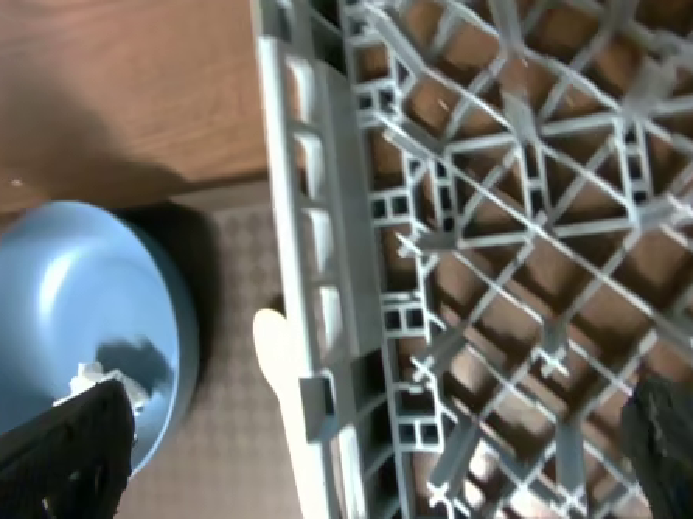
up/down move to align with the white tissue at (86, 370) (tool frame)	17.5 cm down
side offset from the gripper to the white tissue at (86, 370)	21.3 cm left
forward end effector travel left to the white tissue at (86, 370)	22.5 cm
